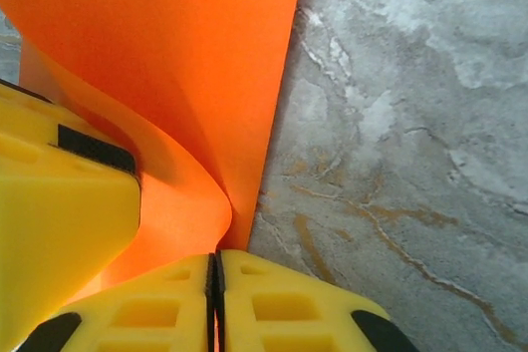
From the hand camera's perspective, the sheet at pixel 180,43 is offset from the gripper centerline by 5.0 centimetres up.
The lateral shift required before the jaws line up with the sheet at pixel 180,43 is 0.8 centimetres left.
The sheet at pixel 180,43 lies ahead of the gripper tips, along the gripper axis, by 2.2 centimetres.
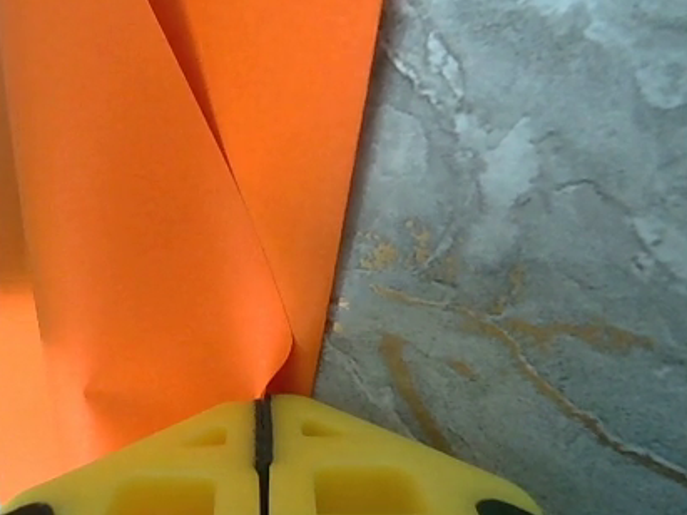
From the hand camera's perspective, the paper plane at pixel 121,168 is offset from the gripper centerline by 3.2 centimetres up.
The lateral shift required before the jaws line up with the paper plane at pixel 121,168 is 2.1 centimetres left.
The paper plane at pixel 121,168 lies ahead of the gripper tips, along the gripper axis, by 2.0 centimetres.
